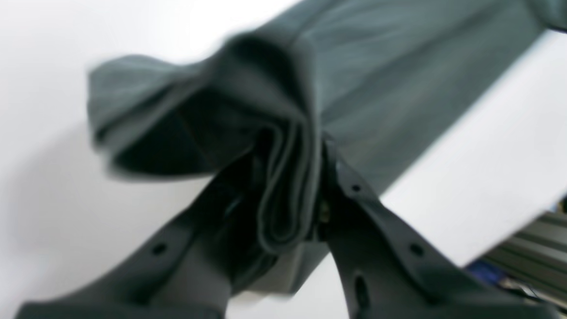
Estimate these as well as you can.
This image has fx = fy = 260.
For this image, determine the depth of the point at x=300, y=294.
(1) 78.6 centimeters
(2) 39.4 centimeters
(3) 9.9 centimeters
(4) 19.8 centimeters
4

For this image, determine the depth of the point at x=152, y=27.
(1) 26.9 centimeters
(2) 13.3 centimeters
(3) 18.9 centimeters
3

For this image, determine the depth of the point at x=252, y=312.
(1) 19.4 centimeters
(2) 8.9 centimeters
1

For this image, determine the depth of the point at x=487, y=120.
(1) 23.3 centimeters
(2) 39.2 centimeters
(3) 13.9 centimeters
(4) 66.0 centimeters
1

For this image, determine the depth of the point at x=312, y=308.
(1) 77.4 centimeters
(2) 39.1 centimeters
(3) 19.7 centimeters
3

